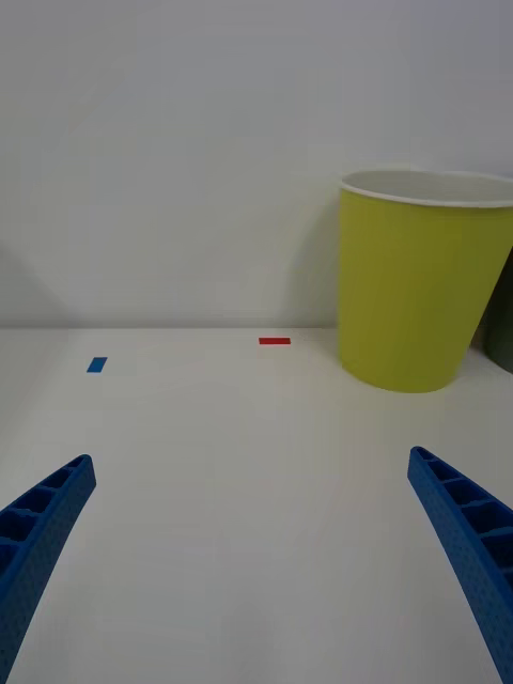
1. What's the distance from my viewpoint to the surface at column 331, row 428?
Around 45.8 centimetres
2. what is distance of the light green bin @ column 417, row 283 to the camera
Around 42.8 centimetres
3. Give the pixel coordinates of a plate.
I'd need a view that shows the plate, and this one doesn't.
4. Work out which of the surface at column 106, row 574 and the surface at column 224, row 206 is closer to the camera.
The surface at column 106, row 574
